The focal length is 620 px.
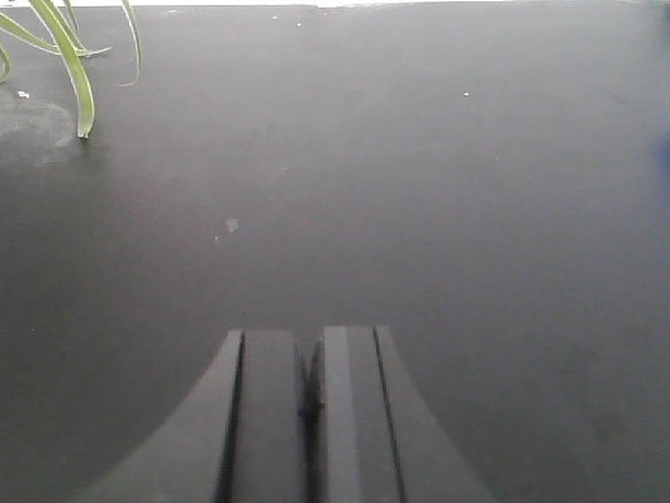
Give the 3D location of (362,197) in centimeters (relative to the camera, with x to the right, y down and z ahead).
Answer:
(1.9, -3.7, 42.1)

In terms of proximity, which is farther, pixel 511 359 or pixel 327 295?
pixel 327 295

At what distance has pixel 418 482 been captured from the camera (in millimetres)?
80

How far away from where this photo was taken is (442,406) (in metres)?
0.287

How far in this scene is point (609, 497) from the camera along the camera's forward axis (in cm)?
25.4

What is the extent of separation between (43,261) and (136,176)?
10.1 cm

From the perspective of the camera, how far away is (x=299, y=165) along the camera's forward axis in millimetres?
454

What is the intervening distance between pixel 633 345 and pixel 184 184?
289 mm

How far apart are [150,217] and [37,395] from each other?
14.4 centimetres

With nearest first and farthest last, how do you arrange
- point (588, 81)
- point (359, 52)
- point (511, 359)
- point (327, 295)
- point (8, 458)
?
point (8, 458), point (511, 359), point (327, 295), point (588, 81), point (359, 52)

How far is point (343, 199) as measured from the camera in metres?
0.418

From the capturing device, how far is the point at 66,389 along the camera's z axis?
28.9cm

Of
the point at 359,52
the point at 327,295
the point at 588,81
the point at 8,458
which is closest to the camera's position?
the point at 8,458

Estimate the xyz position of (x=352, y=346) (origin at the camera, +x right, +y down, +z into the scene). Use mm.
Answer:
(3, 16, 110)

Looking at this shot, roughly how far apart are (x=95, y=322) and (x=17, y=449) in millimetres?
76

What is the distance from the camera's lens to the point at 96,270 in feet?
1.167

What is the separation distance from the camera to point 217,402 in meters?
0.095

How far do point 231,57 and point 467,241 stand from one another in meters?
0.357

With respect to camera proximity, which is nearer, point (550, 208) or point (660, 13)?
point (550, 208)

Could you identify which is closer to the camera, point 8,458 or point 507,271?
point 8,458

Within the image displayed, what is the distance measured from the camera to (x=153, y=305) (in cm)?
33.3

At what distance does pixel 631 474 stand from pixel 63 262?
11.96 inches

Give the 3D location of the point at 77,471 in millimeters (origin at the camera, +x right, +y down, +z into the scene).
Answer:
(-104, 89, 257)
